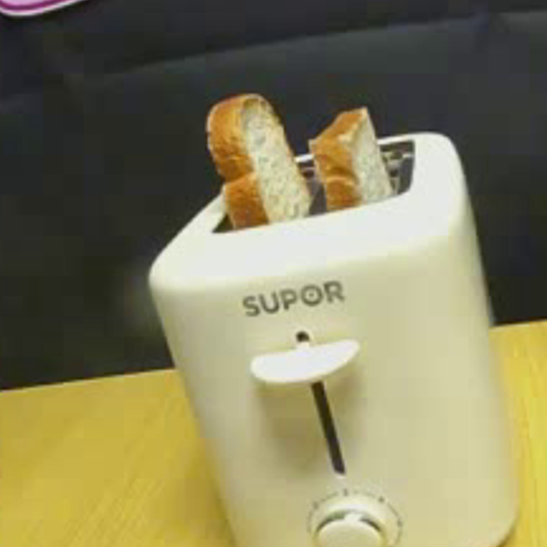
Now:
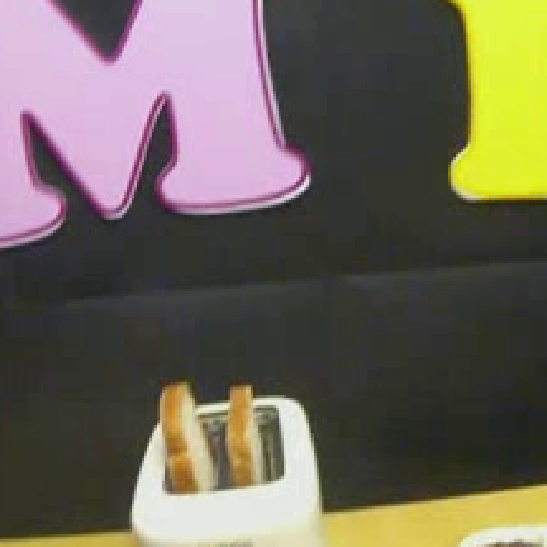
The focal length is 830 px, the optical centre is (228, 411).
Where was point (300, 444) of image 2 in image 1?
[441, 172]
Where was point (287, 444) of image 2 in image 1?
[421, 172]
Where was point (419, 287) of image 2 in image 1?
out of view
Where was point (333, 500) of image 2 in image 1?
[522, 328]
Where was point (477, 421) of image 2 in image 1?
out of view
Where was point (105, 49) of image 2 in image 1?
out of view
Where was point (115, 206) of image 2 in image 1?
out of view
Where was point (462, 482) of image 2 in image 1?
out of view
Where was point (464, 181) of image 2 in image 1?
out of view
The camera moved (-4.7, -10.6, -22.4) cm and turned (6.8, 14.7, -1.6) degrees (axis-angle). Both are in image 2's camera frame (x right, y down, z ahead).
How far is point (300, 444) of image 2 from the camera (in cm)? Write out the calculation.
Match in image 1: (441, 172)
Lens distortion: too large to triangulate
Depth by eye ~ 59.1 cm
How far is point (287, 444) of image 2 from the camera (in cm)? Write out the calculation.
Match in image 1: (421, 172)
Lens distortion: too large to triangulate
Depth by eye ~ 59.4 cm
